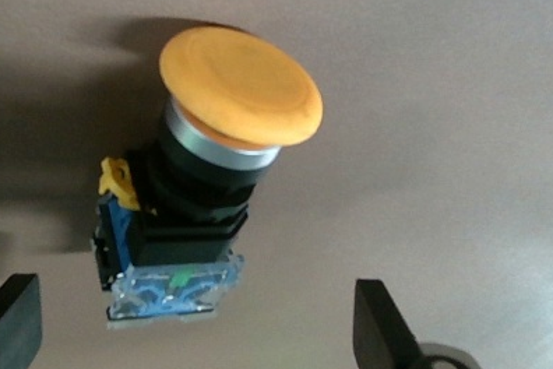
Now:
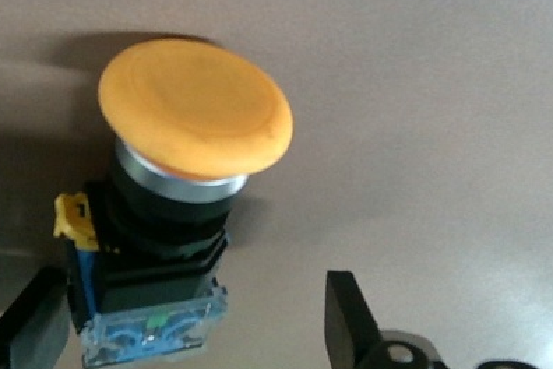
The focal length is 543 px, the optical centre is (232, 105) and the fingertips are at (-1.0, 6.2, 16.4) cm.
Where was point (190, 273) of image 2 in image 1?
[218, 236]
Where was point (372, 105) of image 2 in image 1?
[397, 86]
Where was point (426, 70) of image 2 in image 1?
[448, 53]
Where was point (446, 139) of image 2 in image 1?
[468, 117]
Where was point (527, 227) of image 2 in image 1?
[550, 203]
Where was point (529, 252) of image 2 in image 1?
out of view
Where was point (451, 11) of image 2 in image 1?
out of view
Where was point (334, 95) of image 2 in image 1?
[362, 77]
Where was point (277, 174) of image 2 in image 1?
[308, 148]
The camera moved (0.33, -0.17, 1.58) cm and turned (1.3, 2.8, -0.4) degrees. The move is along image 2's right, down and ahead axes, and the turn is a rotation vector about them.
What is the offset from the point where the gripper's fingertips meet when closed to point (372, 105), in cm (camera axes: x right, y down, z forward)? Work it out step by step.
Match in image 1: (397, 86)
Lens distortion: small
With the camera's turn undone = (397, 86) rotated by (-1.3, -2.8, 0.4) degrees = (368, 100)
Shift in y = 100 - 105 = -5 px, too small to triangulate
Depth by eye ~ 15.7 cm
Right of the camera = (x - centre x) * depth / focal length = (372 - 232) * 15.7 / 543 = 4.0 cm
Down from the camera = (y - centre y) * depth / focal length = (105 - 105) * 15.7 / 543 = 0.0 cm
From the fingertips = (right, down, depth) - fingertips = (4.0, 0.0, 15.7) - (-1.0, 6.2, 16.4) = (5.0, -6.2, -0.7) cm
If I closed now, would that point be between the fingertips? no
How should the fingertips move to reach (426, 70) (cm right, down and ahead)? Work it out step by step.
Match in image 1: (448, 53)
Lens distortion: small
With the camera's turn undone = (448, 53) rotated by (-1.3, -2.8, 0.4) degrees = (418, 68)
Shift in x = 418 - 426 = -8 px, too small to triangulate
Depth by eye ~ 15.7 cm
Right of the camera = (x - centre x) * depth / focal length = (426 - 232) * 15.7 / 543 = 5.6 cm
Down from the camera = (y - centre y) * depth / focal length = (70 - 105) * 15.7 / 543 = -1.0 cm
From the fingertips = (right, down, depth) - fingertips = (5.6, -1.0, 15.7) - (-1.0, 6.2, 16.4) = (6.6, -7.2, -0.7) cm
If I closed now, would that point be between the fingertips? no
